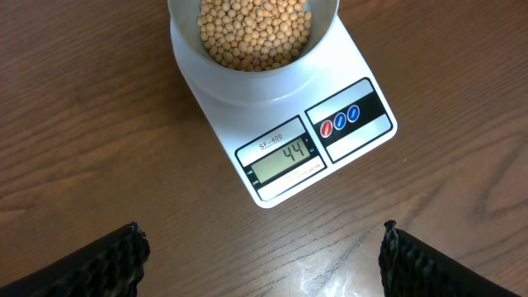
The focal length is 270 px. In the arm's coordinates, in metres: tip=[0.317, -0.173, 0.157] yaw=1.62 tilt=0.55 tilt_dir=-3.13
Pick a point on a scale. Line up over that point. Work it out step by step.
Scale: at (292, 136)
Going straight down, the gripper lands at: (261, 201)
Offset right in the picture: about 0.028 m
Offset up in the picture: about 0.059 m
Picture right, in the arm's axes = (cos(yaw), sin(yaw)) = (cos(1.62), sin(1.62)) = (-0.049, 0.999)
Picture up, in the arm's axes = (-sin(yaw), cos(yaw)) = (-0.999, -0.049)
Move = offset right * picture right + offset up * picture up = 0.028 * (-0.049, 0.999) + 0.059 * (-0.999, -0.049) = (-0.060, 0.025) m
Target = tip + move = (0.317, -0.173) + (-0.060, 0.025) = (0.257, -0.148) m
Length of the move = sqrt((-0.060)^2 + 0.025^2) = 0.065 m
Lined up before the move (within 0.02 m)? 0.065 >= 0.02, so no
